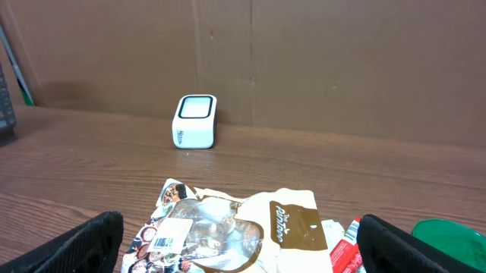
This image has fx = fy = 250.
the packet located at (211, 232) vertical misalignment, end effector frame: down 156 mm
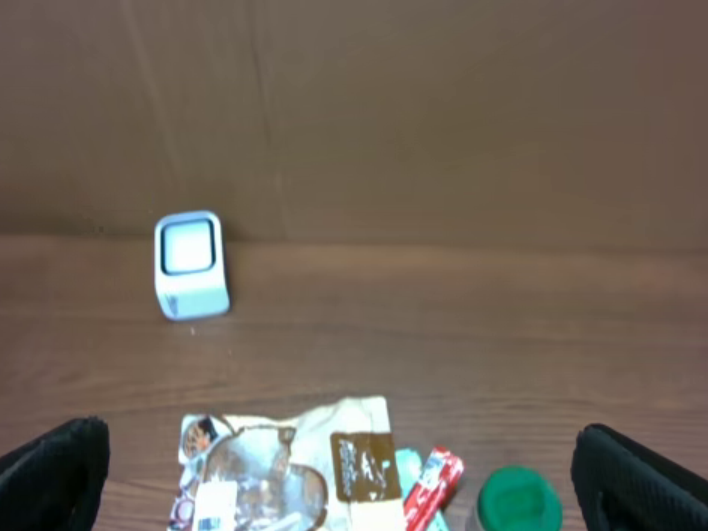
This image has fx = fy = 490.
the slim snack packet located at (441, 474) vertical misalignment, end effector frame: down 302 mm
